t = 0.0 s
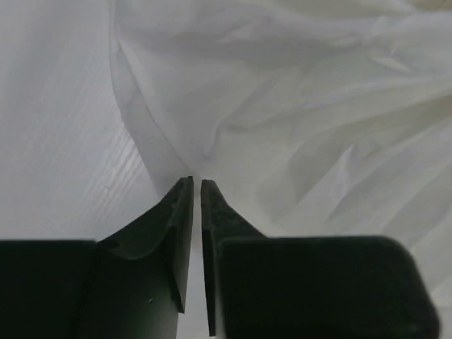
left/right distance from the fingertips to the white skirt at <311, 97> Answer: 55 mm right
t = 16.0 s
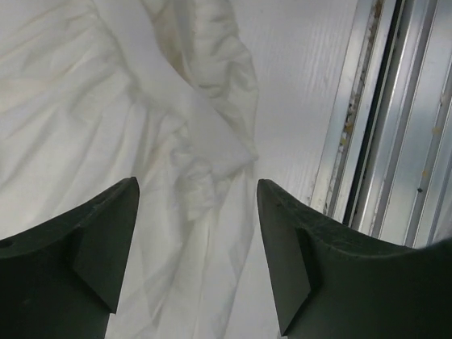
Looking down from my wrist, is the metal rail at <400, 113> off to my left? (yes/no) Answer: No
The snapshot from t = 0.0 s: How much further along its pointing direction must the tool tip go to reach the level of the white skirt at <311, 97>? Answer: 32 mm
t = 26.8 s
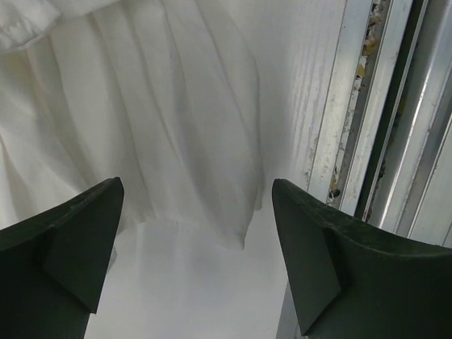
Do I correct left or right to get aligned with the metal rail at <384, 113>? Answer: Right
